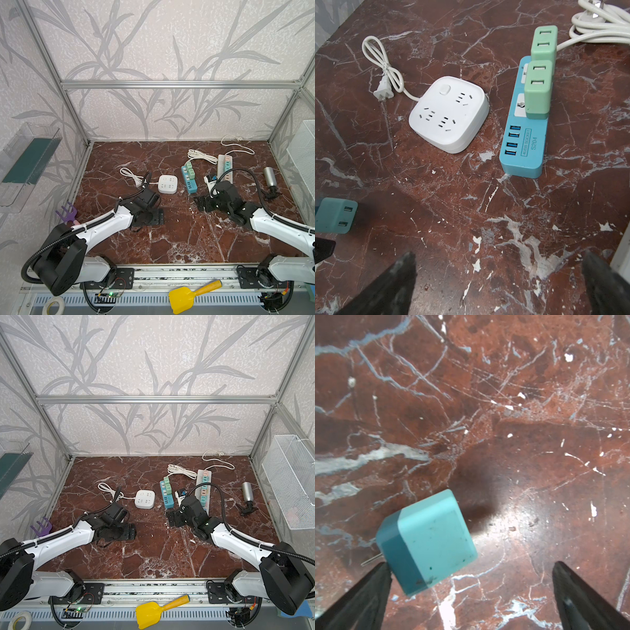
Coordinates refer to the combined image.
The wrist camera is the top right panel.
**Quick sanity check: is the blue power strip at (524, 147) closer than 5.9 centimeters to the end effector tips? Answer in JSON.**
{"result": false}

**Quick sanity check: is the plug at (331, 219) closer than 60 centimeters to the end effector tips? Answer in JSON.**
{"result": true}

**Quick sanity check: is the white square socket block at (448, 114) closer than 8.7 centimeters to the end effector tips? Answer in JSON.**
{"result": false}

